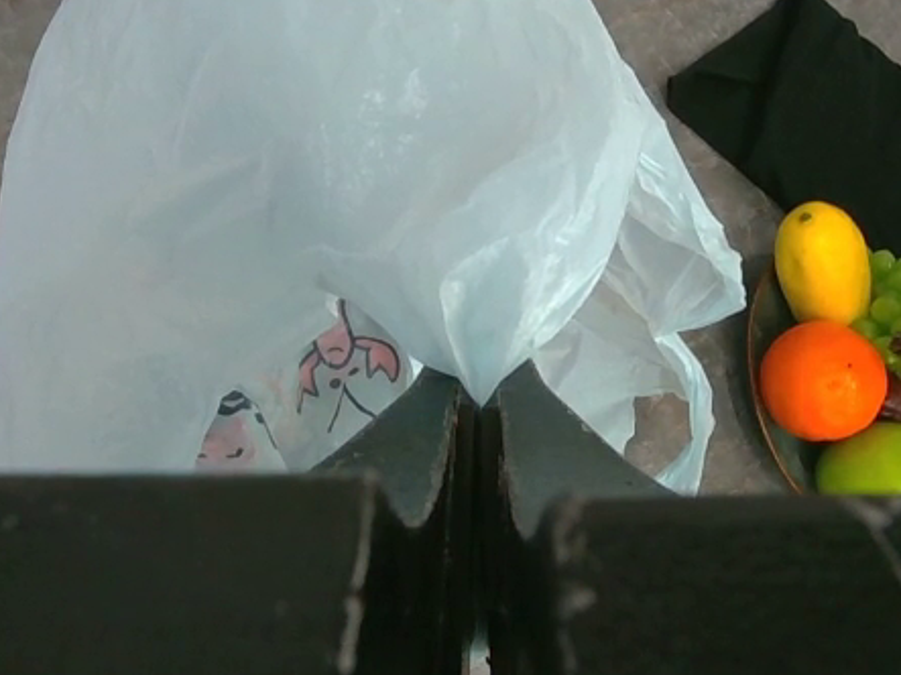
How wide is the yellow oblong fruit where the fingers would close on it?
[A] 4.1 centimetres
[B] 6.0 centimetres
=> B
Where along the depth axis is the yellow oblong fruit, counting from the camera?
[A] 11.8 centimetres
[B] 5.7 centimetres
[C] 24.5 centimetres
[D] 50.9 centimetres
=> D
